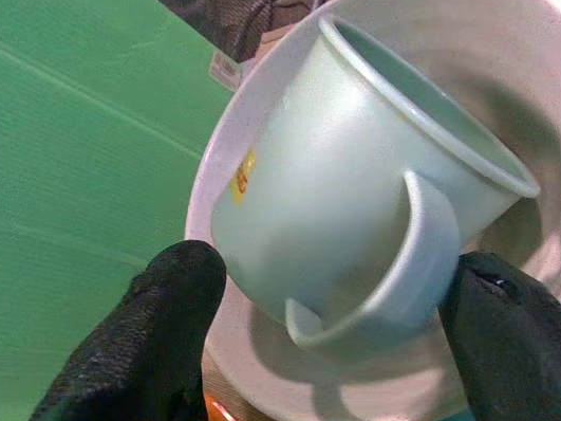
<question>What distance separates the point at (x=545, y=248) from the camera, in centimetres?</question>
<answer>13</answer>
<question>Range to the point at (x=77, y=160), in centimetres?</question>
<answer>24</answer>
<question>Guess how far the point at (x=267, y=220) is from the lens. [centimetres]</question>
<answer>12</answer>
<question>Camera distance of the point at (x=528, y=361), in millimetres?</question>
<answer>64</answer>
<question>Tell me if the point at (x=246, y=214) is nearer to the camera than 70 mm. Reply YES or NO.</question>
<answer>NO.</answer>
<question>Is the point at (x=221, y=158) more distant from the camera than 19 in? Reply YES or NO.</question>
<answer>NO.</answer>
